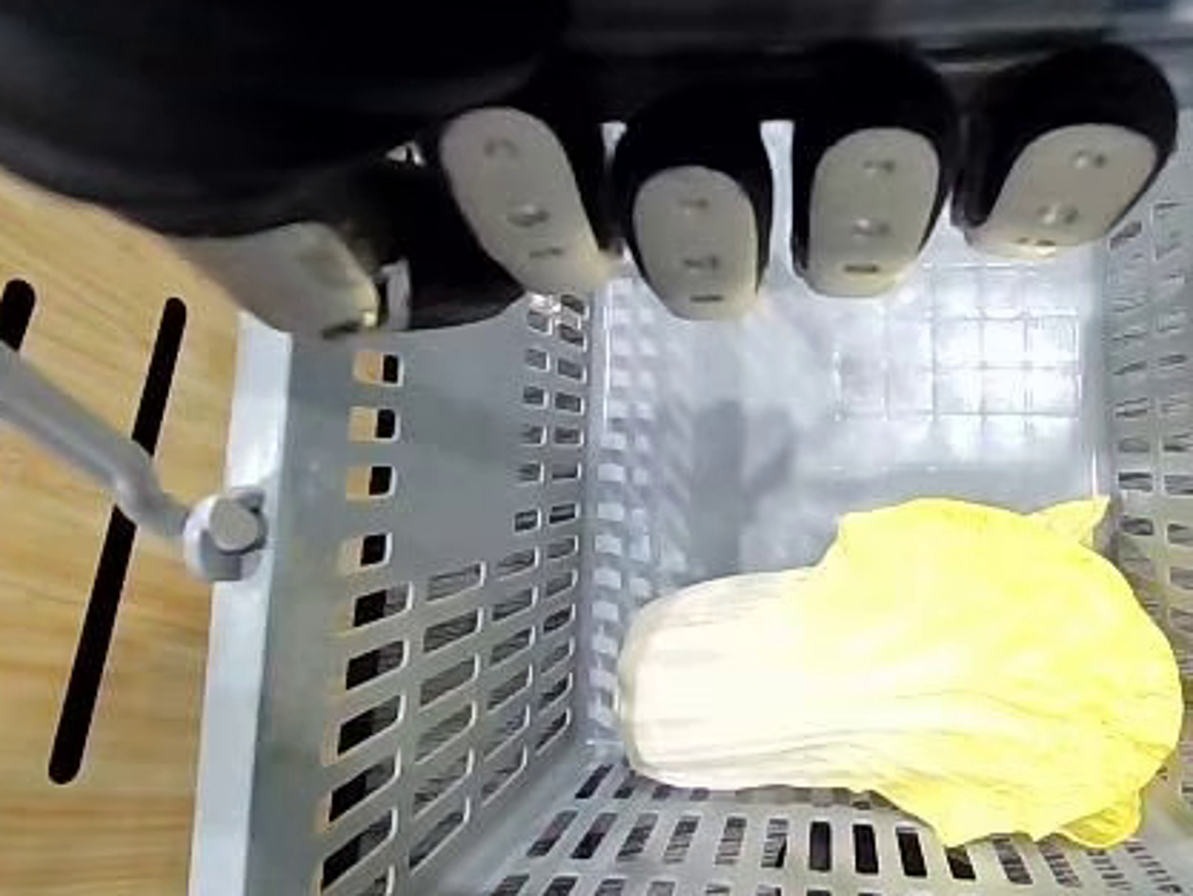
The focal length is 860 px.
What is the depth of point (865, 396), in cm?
35.7
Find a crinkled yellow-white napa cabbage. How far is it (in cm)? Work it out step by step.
Position in the image: (899, 668)
Edges: (622, 672), (1177, 672)
Size in pixels = 1177 − 622 = 555 px
True size ≈ 18.6 cm
Distance from the camera = focal length × true size ÷ size in pixels = 860 × 18.6 ÷ 555 = 28.8 cm
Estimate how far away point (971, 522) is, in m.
0.34
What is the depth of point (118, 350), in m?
0.46
